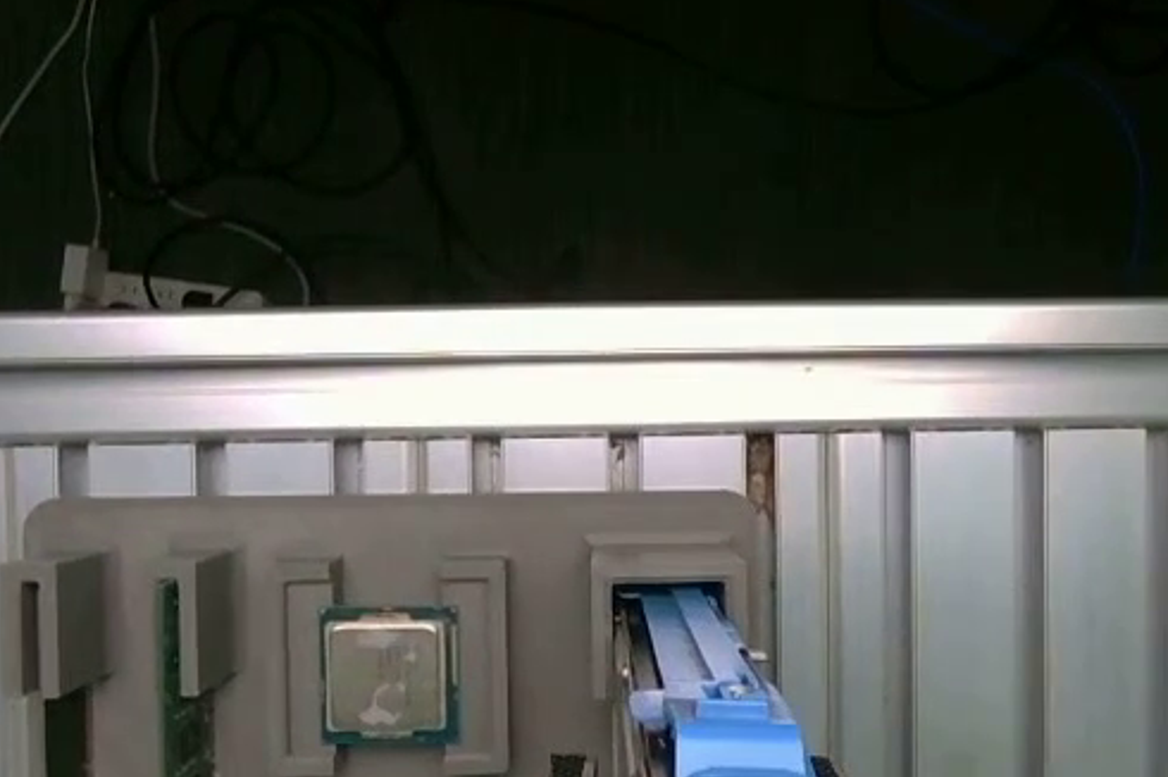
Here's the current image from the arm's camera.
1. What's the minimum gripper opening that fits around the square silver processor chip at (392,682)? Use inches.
The square silver processor chip at (392,682): about 1.4 inches.
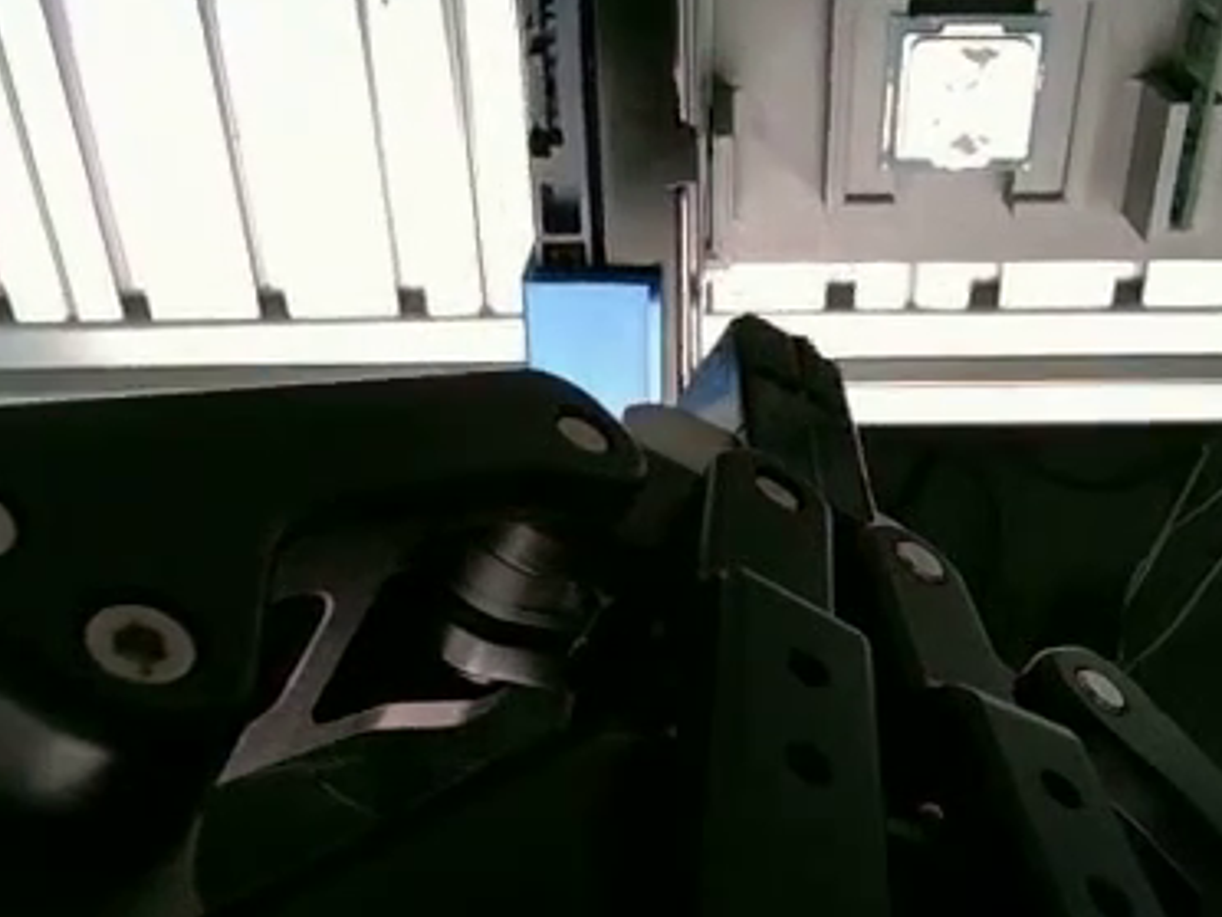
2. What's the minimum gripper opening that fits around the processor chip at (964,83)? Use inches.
The processor chip at (964,83): about 1.4 inches.
